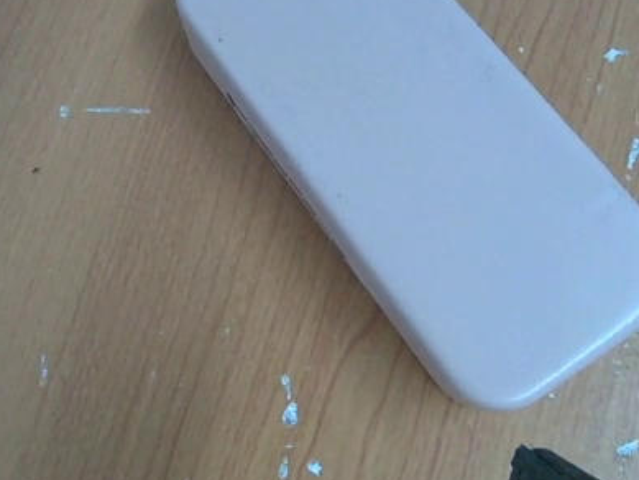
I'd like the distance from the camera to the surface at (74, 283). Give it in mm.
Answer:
~203 millimetres
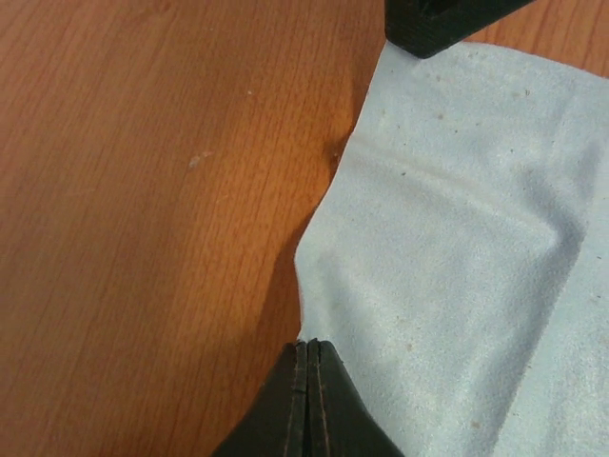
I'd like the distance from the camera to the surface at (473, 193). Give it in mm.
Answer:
~112 millimetres
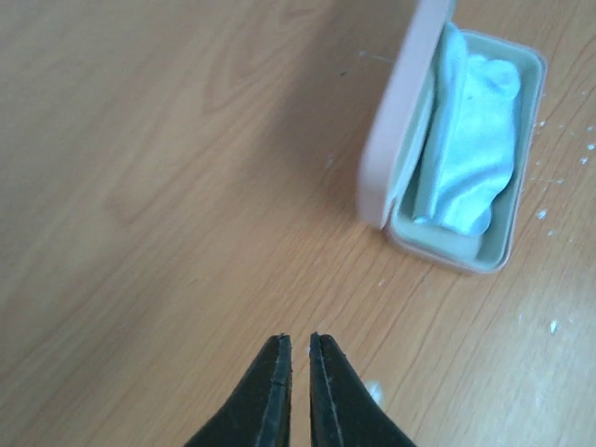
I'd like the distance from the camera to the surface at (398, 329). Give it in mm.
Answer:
~202 millimetres
